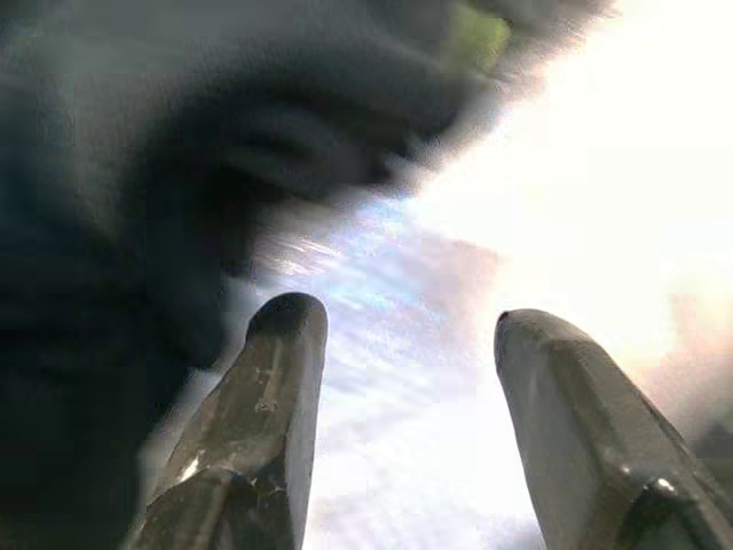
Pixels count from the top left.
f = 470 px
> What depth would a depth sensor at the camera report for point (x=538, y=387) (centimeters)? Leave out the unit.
6.9
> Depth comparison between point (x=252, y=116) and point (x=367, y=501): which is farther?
point (x=367, y=501)
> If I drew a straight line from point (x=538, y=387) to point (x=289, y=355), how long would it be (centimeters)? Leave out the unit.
3.7
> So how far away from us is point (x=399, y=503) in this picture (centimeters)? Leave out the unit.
21.5
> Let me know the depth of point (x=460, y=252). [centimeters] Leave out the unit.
19.0
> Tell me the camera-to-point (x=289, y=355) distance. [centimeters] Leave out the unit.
6.3
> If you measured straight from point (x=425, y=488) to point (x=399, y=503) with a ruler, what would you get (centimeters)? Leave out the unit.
1.4
